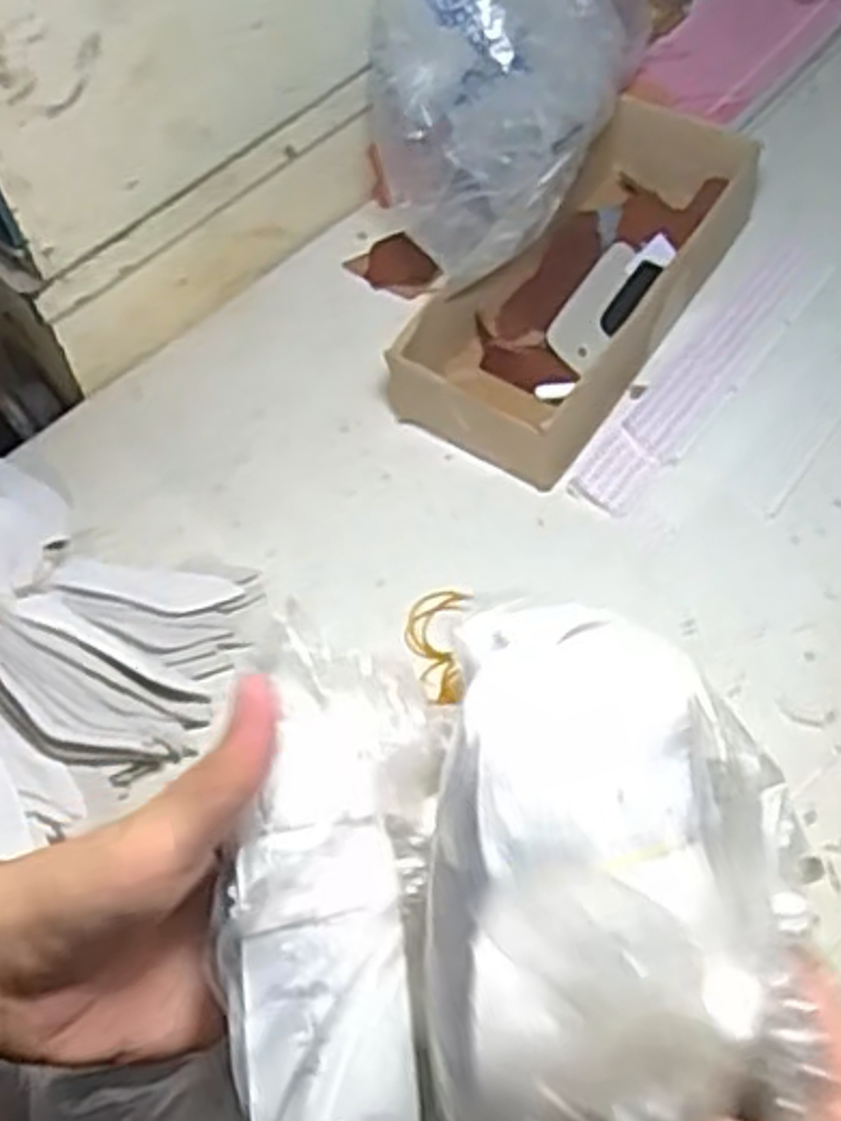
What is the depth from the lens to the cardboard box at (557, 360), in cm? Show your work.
Edges: (690, 118), (450, 445)
Real size across the line of sight ≈ 25.8 cm
Size in pixels = √((690 - 450)² + (445 - 118)²) = 406 px
Focal length ≈ 1210 px
Distance from the camera = focal length × real size / size in pixels = 1210 × 25.8 / 406 = 76.9 cm
